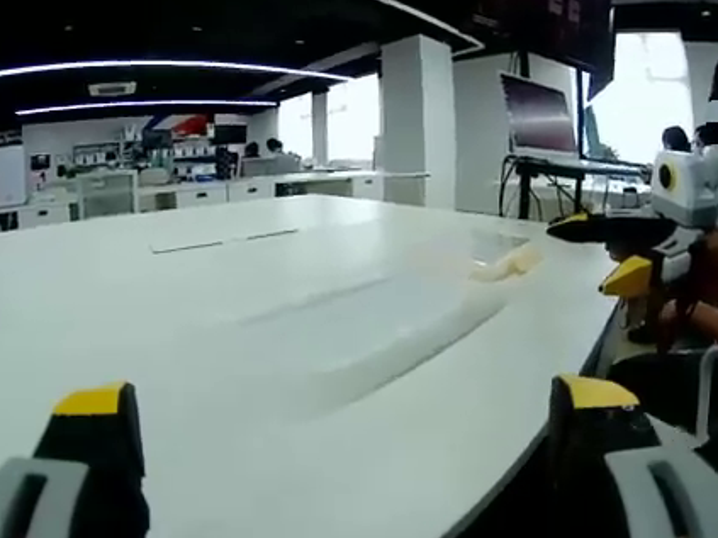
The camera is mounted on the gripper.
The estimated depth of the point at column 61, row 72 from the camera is 3.28 m.
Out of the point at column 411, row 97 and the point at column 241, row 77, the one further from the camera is the point at column 241, row 77.
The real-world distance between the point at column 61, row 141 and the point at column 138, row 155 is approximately 1.66 m.
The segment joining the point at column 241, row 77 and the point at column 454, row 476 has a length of 6.43 m.
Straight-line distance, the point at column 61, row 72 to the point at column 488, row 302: 6.05 m.
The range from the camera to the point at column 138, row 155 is 4.79 m.
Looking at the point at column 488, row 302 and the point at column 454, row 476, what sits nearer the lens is the point at column 454, row 476.
